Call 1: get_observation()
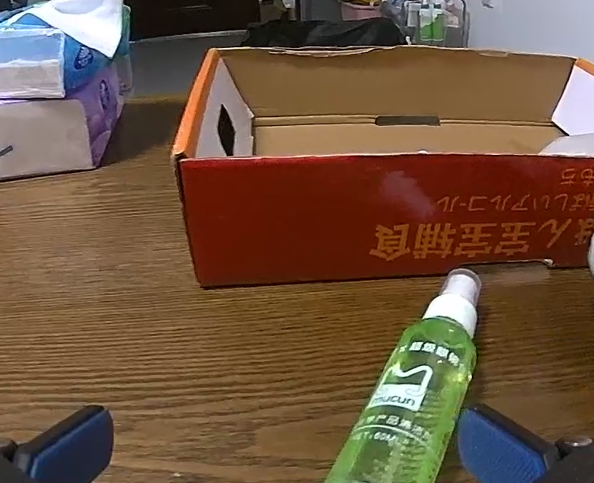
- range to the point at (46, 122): 36.7 centimetres.
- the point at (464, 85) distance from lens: 44.2 centimetres.
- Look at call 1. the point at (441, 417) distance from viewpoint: 16.6 centimetres.
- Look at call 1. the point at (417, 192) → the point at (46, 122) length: 27.9 centimetres.
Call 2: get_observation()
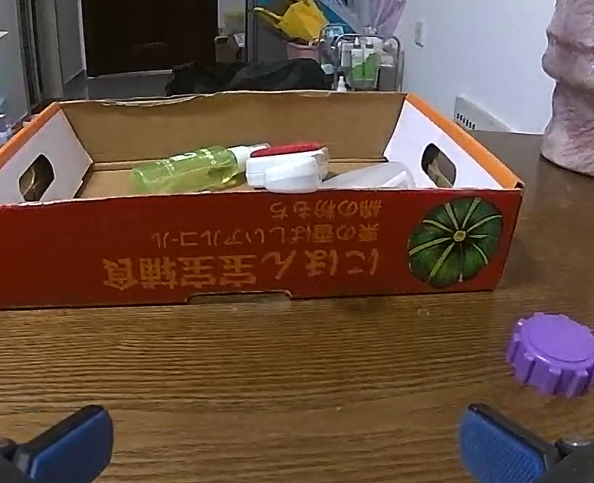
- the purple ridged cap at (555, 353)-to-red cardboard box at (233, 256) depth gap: 4.2 centimetres.
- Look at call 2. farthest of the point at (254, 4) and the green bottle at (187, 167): The point at (254, 4).
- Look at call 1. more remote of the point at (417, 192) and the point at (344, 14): The point at (344, 14).
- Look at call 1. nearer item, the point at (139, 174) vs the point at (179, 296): The point at (179, 296).
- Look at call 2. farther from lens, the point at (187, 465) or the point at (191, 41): The point at (191, 41).
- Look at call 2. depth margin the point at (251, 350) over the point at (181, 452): 6.0 centimetres.
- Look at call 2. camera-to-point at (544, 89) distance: 106.3 centimetres.
